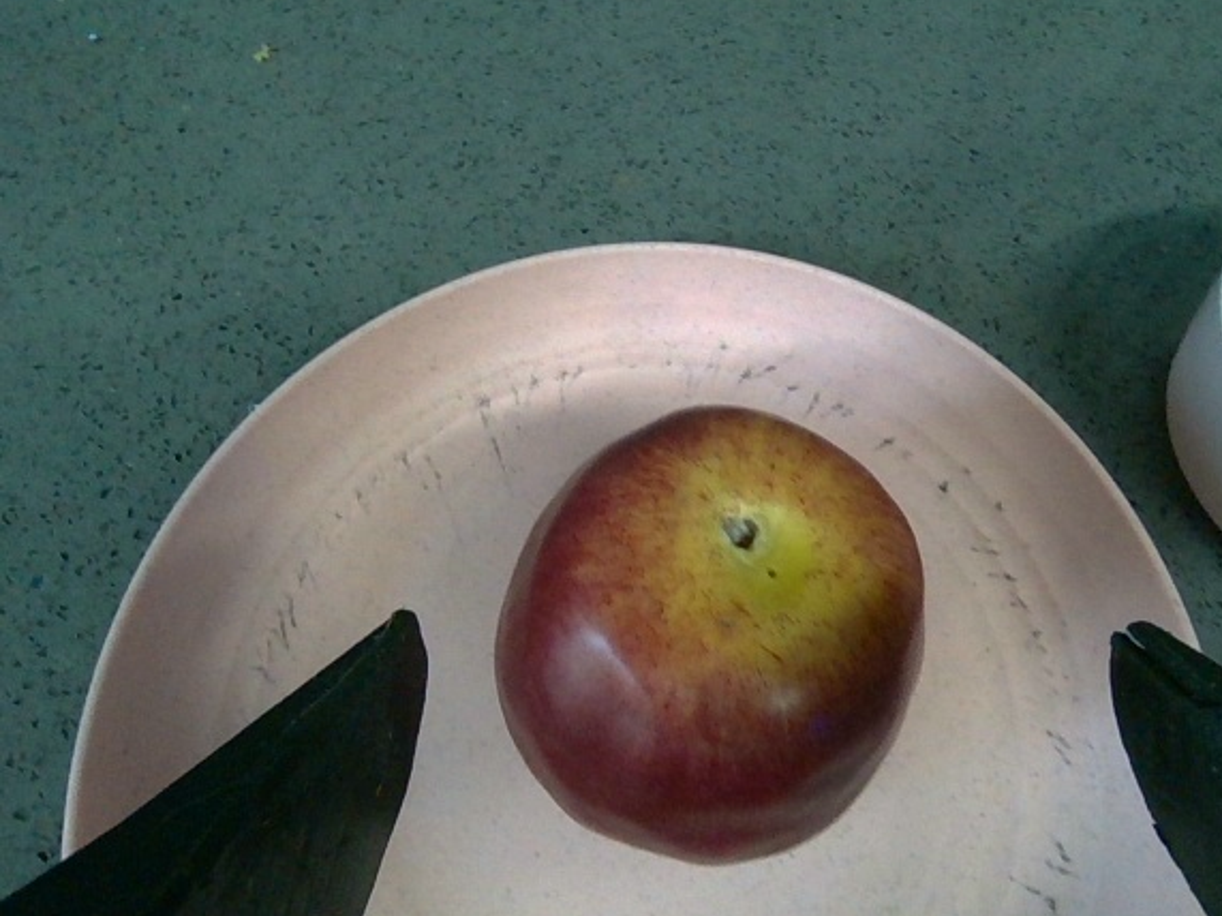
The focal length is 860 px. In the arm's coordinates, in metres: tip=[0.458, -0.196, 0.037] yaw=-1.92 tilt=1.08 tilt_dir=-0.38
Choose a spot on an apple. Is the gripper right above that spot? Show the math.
Apple: pixel (711, 636)
Going straight down, the gripper lands at: (732, 702)
Gap right in the picture ≈ -0.003 m
Gap up in the picture ≈ 0.008 m
Picture right, in the arm's axes = (cos(yaw), sin(yaw)) = (cos(-1.92), sin(-1.92)) = (-0.342, -0.940)
Picture up, in the arm's axes = (-sin(yaw), cos(yaw)) = (0.940, -0.342)
Move = gap right * picture right + gap up * picture up = -0.003 * (-0.342, -0.940) + 0.008 * (0.940, -0.342) = (0.009, 0.000) m
Goal = tip + move = (0.458, -0.196) + (0.009, 0.000) = (0.467, -0.196) m
Distance to move = sqrt(0.009^2 + 0.000^2) = 0.009 m
Lined up (within 0.02 m)? 0.009 < 0.02, so yes
